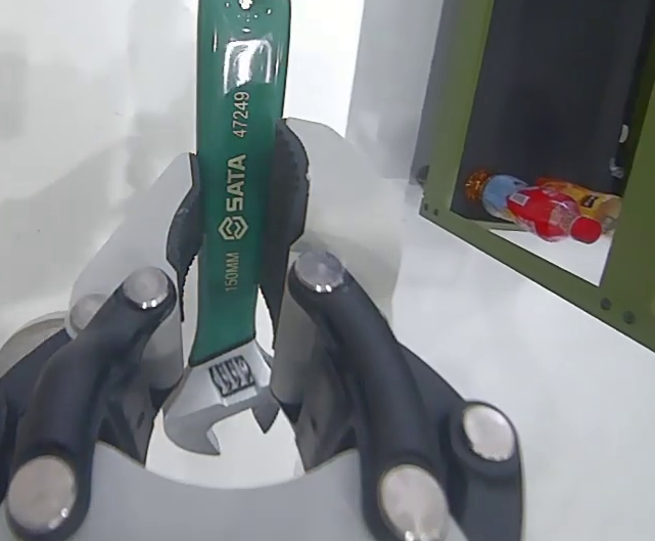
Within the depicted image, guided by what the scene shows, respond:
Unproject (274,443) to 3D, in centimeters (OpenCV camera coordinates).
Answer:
(-2.3, 7.0, 21.8)

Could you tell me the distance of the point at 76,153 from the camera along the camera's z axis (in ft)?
0.478

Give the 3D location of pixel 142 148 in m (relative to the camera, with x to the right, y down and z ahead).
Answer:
(-0.061, -0.039, 0.152)

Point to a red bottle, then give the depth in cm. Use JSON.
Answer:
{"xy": [548, 216], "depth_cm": 66.9}

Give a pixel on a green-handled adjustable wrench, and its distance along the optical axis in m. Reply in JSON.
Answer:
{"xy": [241, 73], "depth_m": 0.107}

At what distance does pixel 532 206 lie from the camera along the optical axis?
690mm

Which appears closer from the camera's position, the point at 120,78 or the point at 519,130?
the point at 120,78

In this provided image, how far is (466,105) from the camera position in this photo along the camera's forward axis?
2.388 ft

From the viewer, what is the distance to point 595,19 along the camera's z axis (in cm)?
75.7

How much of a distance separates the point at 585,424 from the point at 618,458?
182mm

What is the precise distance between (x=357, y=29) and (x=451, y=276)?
2.906 feet

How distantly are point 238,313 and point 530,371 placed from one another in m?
1.141

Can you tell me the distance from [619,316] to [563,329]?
2.291 feet

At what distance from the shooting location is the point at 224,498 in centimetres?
6.5

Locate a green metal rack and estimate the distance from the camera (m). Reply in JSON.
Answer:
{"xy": [624, 51], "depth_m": 0.801}

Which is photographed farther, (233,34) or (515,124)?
(515,124)

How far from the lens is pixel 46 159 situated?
0.144 metres

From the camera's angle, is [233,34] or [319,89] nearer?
[233,34]

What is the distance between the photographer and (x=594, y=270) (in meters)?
1.122

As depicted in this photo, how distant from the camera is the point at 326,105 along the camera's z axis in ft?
0.541
